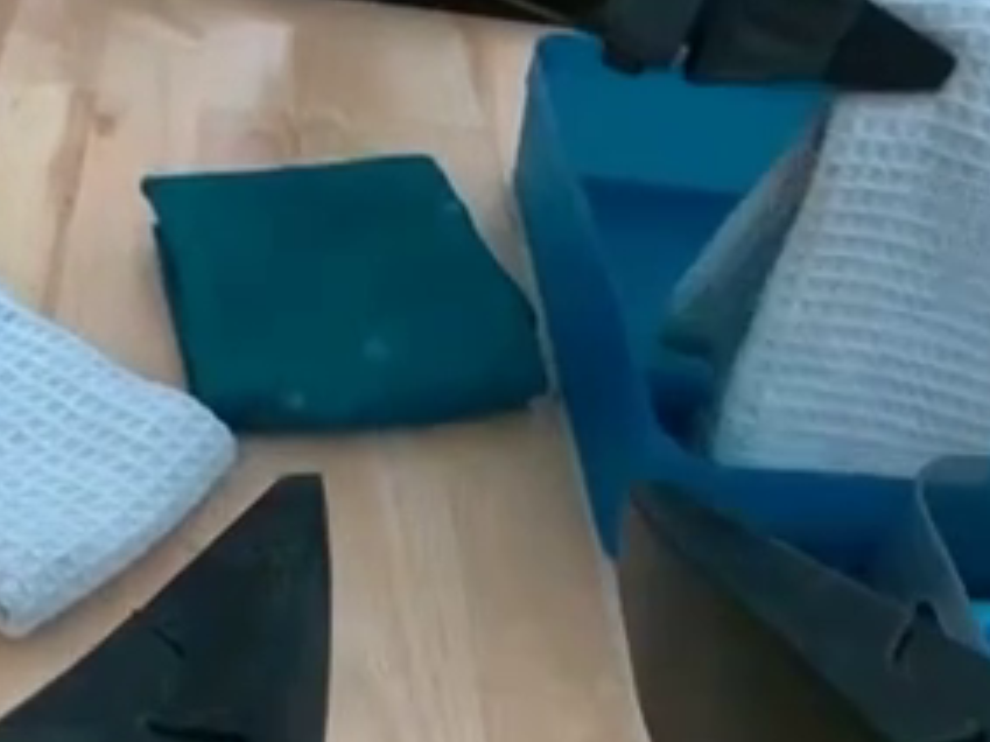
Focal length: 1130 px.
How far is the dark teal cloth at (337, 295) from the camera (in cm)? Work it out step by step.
Real size ~ 12.7 cm
Opposite edges: (172, 310), (514, 281)
Size in the image = sqrt((514 - 172)**2 + (310 - 281)**2) = 343 px
Depth = focal length * real size / size in the image = 1130 * 12.7 / 343 = 41.8 cm
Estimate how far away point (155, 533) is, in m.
0.34
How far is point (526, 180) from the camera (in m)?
0.50
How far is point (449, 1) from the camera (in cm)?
64.5
